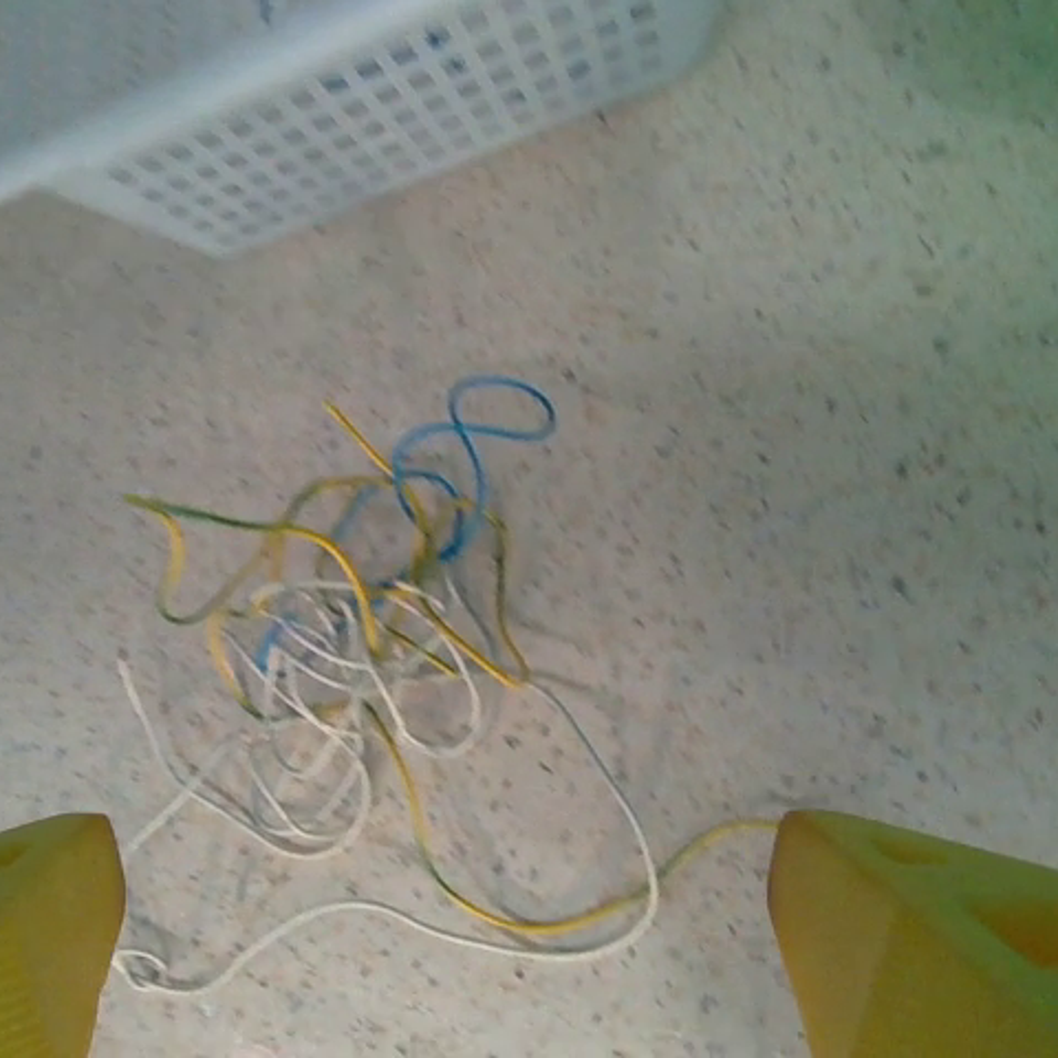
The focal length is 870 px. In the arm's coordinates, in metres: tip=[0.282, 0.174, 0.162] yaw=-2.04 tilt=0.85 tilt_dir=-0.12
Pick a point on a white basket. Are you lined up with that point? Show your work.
White basket: pixel (190, 159)
Where the gripper would land, going straight down: (653, 841)
Error right in the image ≈ -0.107 m
Error up in the image ≈ 0.193 m
Image right, in the arm's axes = (cos(yaw), sin(yaw)) = (cos(-2.04), sin(-2.04)) = (-0.452, -0.892)
Image up, in the arm's axes = (-sin(yaw), cos(yaw)) = (0.892, -0.452)
Move = error right × image right + error up × image up = -0.107 × (-0.452, -0.892) + 0.193 × (0.892, -0.452) = (0.221, 0.008) m
New position = tip + move = (0.282, 0.174) + (0.221, 0.008) = (0.503, 0.182) m
Distance to move = √(0.221² + 0.008²) = 0.221 m
Lined up (within 0.02 m)? 0.221 ≥ 0.02, so no
